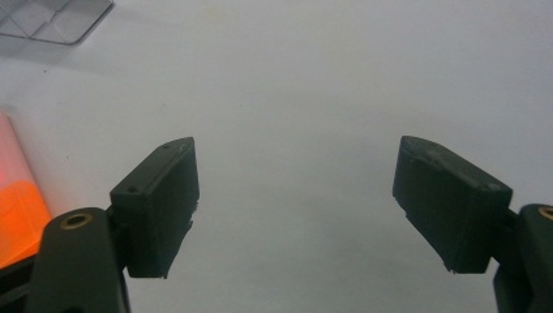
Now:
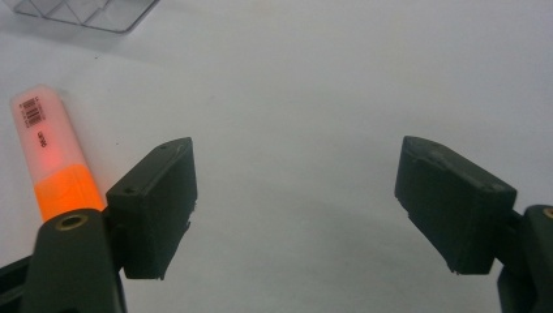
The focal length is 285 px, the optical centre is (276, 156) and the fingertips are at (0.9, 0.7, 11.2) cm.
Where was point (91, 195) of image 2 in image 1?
[38, 210]
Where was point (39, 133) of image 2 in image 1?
out of view
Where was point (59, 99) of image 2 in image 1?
[5, 116]
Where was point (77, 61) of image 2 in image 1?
[25, 76]
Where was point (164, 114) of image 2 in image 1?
[118, 124]
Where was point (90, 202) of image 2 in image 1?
[35, 218]
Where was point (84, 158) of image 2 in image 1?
[31, 174]
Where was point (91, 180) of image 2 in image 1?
[39, 195]
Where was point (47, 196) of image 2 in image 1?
out of view
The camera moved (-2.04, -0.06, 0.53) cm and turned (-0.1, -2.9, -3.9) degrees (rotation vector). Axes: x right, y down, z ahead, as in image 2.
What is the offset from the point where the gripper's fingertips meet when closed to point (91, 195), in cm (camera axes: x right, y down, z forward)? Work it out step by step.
In image 1: (38, 210)
Lens distortion: small
With the camera's turn undone = (38, 210) rotated by (0.1, 2.9, 3.9) degrees = (59, 192)
Disparity in x = 59 - 91 = -32 px
Pixels from centre = 59 - 276 = -217 px
Depth = (focal length · move right - pixels from centre · move ahead) / disparity = (285 · (-2.04) - (-217) · 0.53) / (-32) = (-581.4 - (-115.01)) / (-32) = -466.39 / (-32) = 14.6 cm
Right of the camera = (x - centre x) · depth / focal length = (91 - 276) · 14.6 / 285 = -9.5 cm
Down from the camera = (y - centre y) · depth / focal length = (195 - 156) · 14.6 / 285 = 2.0 cm
From the fingertips = (right, down, depth) - fingertips = (-9.5, 2.0, 14.6) - (0.9, 0.7, 11.2) = (-10.4, 1.3, 3.4) cm
Is that point where the fingertips would close? no
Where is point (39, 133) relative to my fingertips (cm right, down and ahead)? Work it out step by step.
In image 1: out of view, so can't triangulate
Estimated depth ≈ 15.4 cm
Right of the camera = (x - centre x) · depth / focal length = (39 - 276) · 15.4 / 285 = -12.8 cm
Down from the camera = (y - centre y) · depth / focal length = (133 - 156) · 15.4 / 285 = -1.2 cm
From the fingertips = (right, down, depth) - fingertips = (-12.8, -1.2, 15.4) - (0.9, 0.7, 11.2) = (-13.7, -1.9, 4.2) cm
Is that point where the fingertips would close? no
